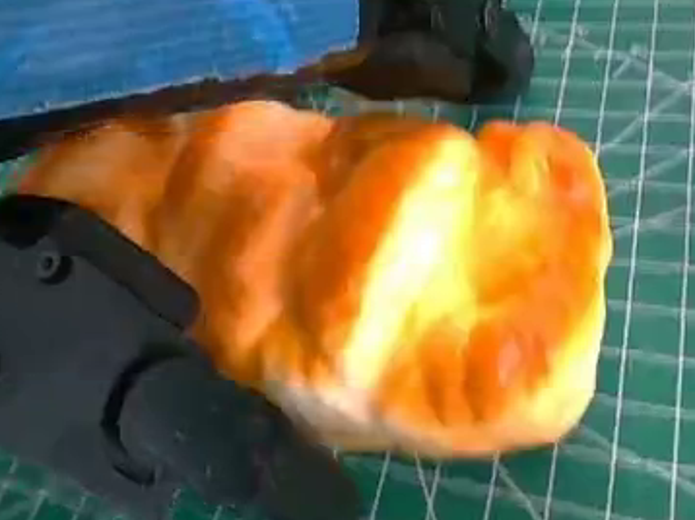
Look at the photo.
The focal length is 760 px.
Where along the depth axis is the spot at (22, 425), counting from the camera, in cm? Close to 8.0 centimetres.
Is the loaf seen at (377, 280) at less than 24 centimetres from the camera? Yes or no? yes
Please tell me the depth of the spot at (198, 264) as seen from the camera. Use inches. 4.7 inches from the camera.
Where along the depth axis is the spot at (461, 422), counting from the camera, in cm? Looks like 11.0 centimetres.
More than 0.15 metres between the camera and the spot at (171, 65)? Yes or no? no
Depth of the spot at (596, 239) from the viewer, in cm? Estimated at 11.7 centimetres.
